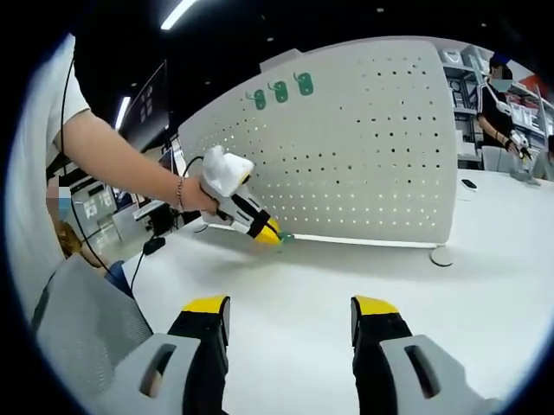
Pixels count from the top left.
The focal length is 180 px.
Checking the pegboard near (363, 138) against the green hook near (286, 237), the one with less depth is the pegboard.
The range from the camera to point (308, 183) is 14in.
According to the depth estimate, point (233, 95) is 14in from the camera.
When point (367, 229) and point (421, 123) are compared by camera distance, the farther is point (367, 229).
